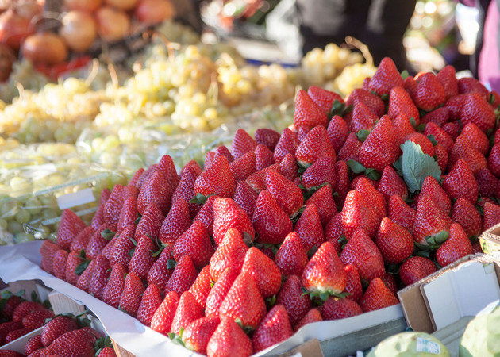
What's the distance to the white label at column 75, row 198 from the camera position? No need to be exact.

Maybe 93 centimetres.

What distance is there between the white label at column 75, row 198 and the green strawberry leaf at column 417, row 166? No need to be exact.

About 44 centimetres.

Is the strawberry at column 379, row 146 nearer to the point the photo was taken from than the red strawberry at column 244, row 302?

no

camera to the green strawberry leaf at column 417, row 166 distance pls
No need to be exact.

It's roughly 70 centimetres from the lens.

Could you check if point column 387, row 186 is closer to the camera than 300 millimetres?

no

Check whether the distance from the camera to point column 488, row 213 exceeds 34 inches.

no

